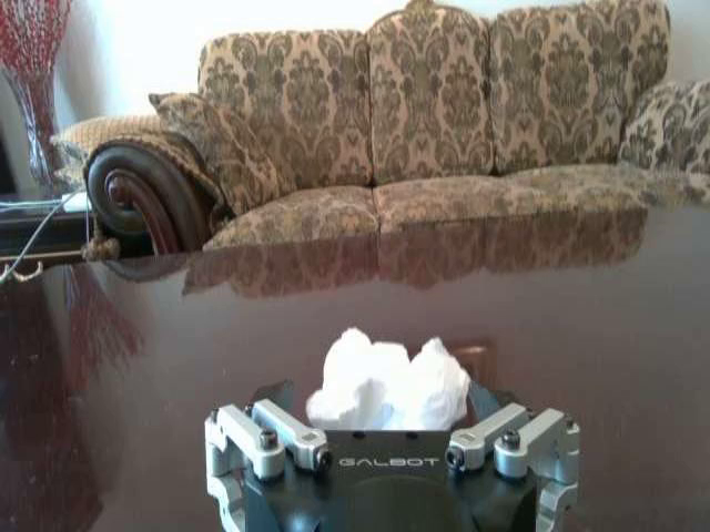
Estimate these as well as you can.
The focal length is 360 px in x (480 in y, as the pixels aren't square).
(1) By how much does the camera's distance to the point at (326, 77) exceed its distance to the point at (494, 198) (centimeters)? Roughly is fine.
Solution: Approximately 47 cm
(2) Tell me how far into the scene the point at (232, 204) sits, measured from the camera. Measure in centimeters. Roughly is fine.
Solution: Approximately 112 cm
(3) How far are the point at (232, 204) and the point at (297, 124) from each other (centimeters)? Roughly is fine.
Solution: Approximately 53 cm
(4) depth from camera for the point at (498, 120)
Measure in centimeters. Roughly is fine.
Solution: Approximately 155 cm
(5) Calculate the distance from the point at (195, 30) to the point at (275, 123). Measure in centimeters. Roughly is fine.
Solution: Approximately 66 cm
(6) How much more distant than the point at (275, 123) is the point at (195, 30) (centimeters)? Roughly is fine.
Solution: Approximately 24 cm
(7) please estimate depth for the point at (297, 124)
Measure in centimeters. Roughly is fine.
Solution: Approximately 153 cm
